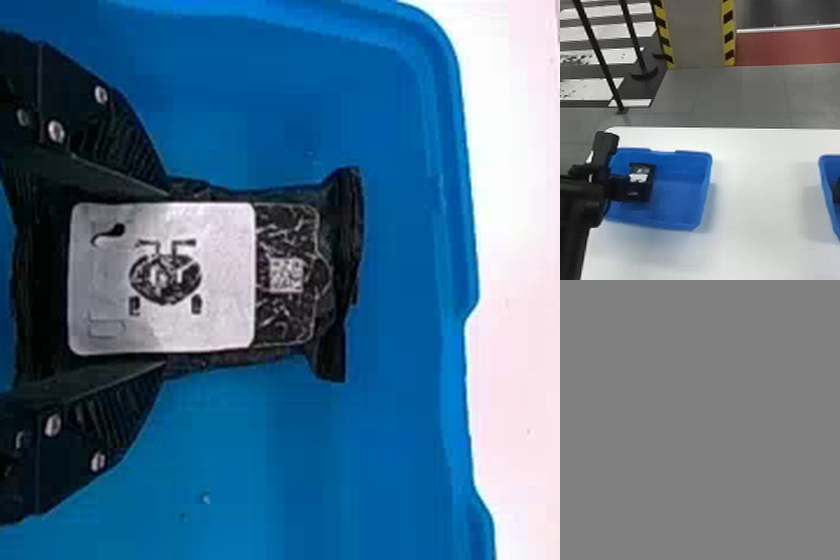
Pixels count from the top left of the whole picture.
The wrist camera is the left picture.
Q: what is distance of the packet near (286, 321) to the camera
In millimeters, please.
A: 203 mm
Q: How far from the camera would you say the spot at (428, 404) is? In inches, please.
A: 8.0 in
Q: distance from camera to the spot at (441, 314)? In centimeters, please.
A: 19.7 cm
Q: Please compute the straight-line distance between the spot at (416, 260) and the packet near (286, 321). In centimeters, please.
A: 5.9 cm
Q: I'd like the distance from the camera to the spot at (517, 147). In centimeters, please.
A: 30.8 cm
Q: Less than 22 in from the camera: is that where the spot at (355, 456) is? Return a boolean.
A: True
